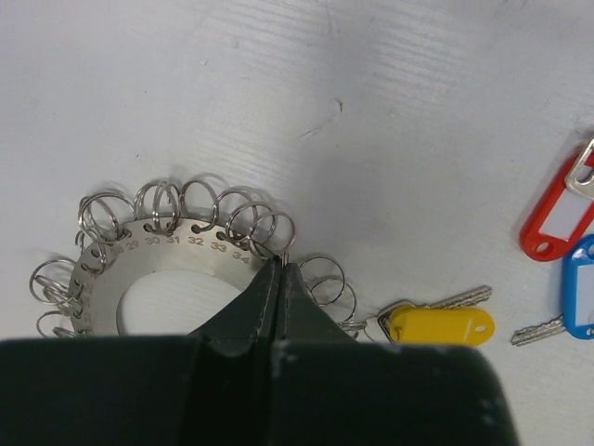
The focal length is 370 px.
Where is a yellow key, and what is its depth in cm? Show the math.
Location: (413, 324)
Opposite edges: (389, 323), (493, 327)
Size in pixels = sqrt((493 - 389)**2 + (327 - 323)**2) = 104 px
Physical size ~ 4.9 cm
Distance = focal length * physical size / size in pixels = 370 * 4.9 / 104 = 17.4 cm
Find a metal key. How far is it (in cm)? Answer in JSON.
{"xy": [529, 334], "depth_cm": 17.1}
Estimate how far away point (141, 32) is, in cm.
13.5
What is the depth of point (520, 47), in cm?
12.3
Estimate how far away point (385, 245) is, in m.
0.161
